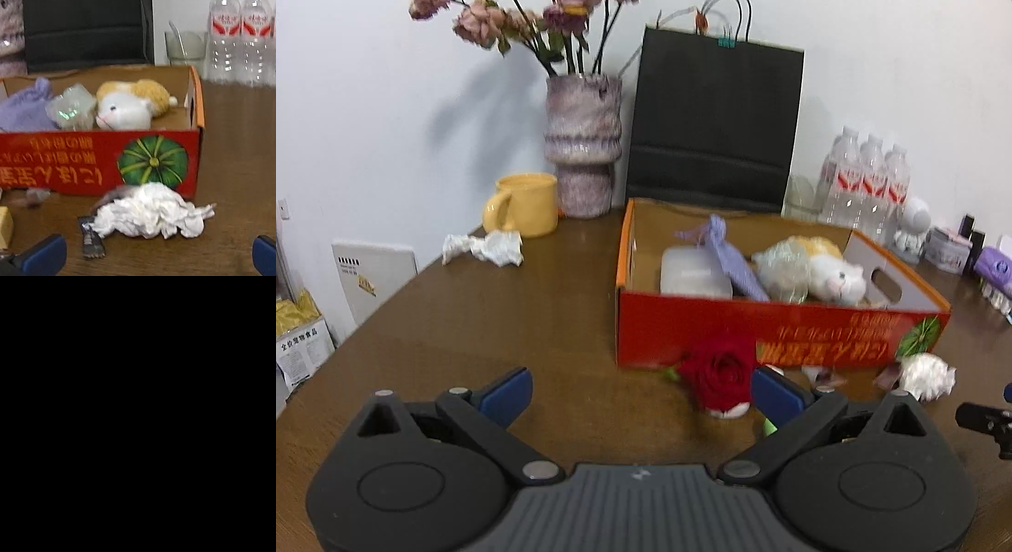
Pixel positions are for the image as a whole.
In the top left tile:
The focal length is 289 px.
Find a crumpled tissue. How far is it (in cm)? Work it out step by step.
Pixel: (156, 211)
Opposite edges: (152, 238), (153, 183)
Size in the image = √((153 − 152)² + (238 − 183)²) = 55 px
Actual size ≈ 4.4 cm
Distance from the camera = focal length × actual size / size in the image = 289 × 4.4 / 55 = 23.1 cm
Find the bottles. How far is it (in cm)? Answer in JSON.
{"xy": [255, 33], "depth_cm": 49.2}
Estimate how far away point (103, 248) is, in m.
0.21
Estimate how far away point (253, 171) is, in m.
0.30
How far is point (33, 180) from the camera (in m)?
0.26
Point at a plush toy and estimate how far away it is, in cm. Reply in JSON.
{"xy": [129, 107], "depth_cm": 32.0}
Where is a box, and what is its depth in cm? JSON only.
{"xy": [67, 161], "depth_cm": 24.4}
